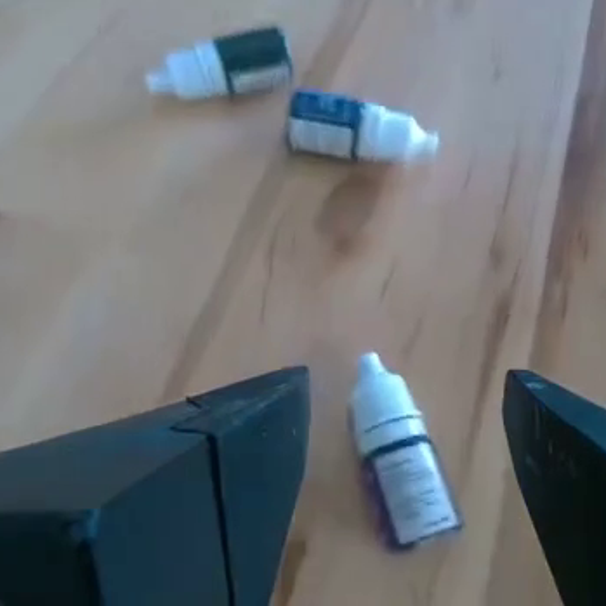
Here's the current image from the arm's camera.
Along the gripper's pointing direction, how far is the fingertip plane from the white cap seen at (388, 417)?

2.0 cm.

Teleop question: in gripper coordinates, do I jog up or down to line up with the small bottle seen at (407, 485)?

Down.

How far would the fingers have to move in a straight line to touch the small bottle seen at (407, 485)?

3.1 cm.

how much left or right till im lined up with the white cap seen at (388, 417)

Left 0.4 cm.

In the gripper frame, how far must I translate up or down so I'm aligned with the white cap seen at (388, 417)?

Down 1.9 cm.

